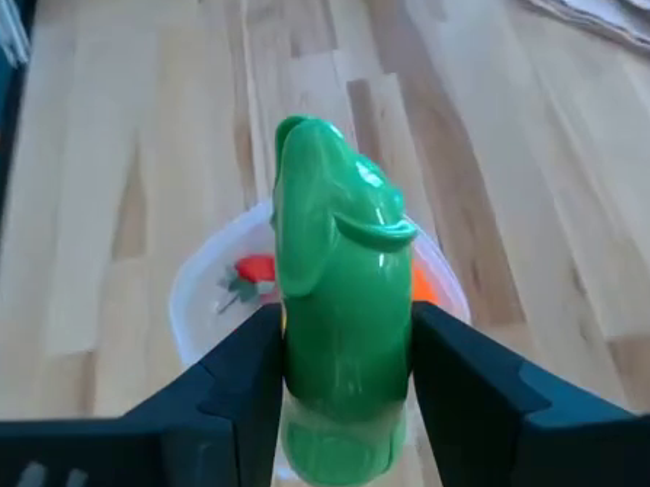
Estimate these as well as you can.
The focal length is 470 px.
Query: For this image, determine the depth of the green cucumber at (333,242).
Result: Around 8.7 cm.
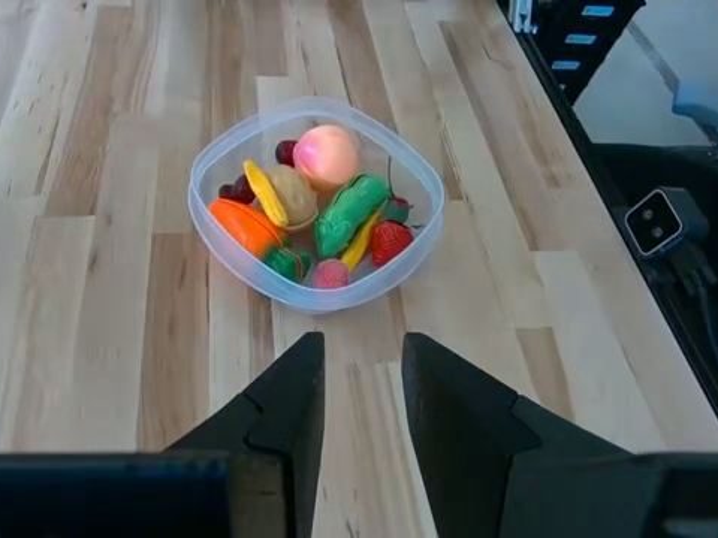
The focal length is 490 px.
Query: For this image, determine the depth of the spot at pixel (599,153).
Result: Around 55.4 cm.
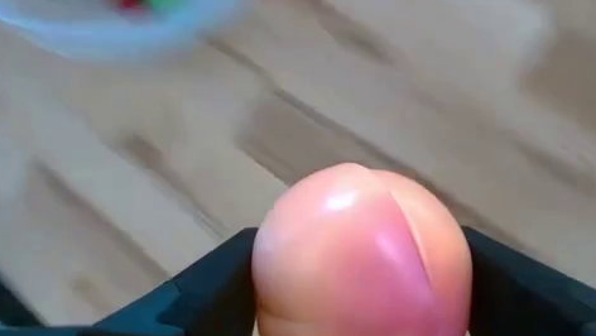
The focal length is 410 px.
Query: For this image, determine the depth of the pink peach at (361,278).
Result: Around 7.8 cm.
